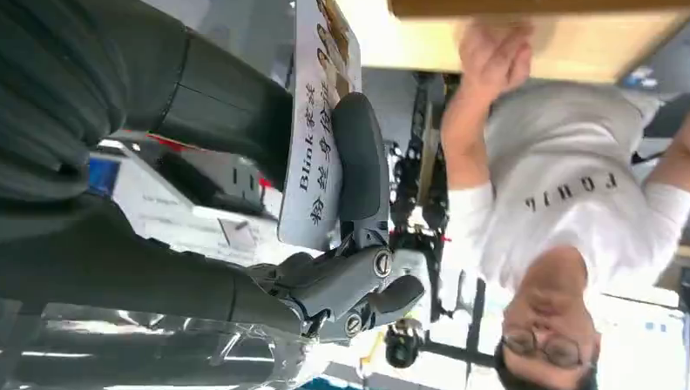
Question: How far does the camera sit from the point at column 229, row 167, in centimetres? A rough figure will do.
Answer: Its depth is about 111 cm.

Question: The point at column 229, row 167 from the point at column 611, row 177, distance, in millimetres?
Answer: Roughly 957 mm.

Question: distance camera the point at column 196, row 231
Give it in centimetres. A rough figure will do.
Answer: 568 cm or so.

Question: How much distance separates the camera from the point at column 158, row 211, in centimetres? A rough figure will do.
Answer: The camera is 585 cm from the point at column 158, row 211.

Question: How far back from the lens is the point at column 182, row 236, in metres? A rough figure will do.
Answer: Estimated at 5.70 m.

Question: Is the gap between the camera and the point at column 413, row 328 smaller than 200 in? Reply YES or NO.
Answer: YES.

